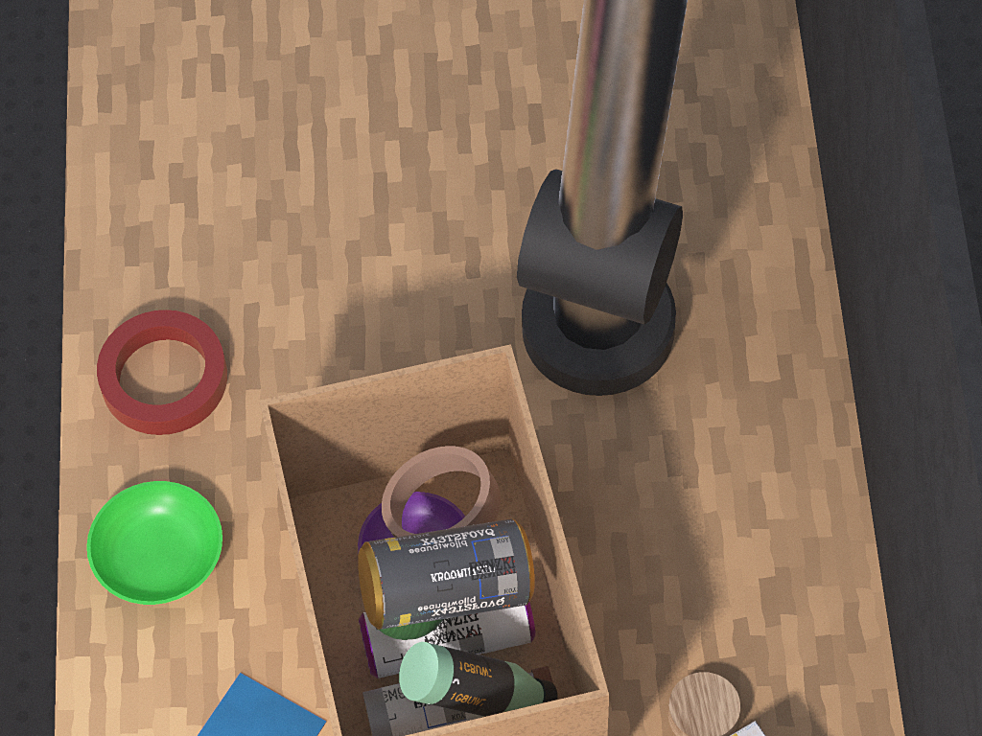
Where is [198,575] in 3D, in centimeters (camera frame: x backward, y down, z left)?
(-207.5, 16.9, 23.8)

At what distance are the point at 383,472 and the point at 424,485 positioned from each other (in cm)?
3.6

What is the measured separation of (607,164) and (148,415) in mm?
460

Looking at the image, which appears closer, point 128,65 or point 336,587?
point 336,587

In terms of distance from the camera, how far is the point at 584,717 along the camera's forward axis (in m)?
1.88

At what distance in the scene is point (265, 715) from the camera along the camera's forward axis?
202.7cm

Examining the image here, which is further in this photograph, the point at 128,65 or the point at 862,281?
the point at 128,65

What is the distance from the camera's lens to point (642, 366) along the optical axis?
2135 mm

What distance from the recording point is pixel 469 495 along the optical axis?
211.4cm

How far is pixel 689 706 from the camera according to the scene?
200.0cm

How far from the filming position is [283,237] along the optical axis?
2.24m

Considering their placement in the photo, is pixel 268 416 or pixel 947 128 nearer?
pixel 268 416

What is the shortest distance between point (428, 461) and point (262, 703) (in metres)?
0.23

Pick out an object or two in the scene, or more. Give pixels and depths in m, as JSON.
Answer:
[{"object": "can", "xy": [446, 573], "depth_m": 1.887}, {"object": "bottle", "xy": [469, 681], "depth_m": 1.897}]

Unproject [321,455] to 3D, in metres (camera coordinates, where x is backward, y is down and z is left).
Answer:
(-2.064, 0.071, 0.137)

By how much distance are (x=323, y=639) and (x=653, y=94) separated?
1.692 ft

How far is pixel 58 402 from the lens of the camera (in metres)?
3.22

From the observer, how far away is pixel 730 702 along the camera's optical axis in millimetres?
2001
